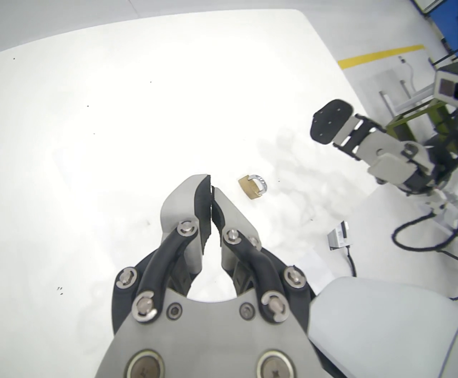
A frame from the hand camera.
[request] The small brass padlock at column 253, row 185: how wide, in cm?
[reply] 4.4 cm
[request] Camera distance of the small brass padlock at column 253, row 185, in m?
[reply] 0.319 m
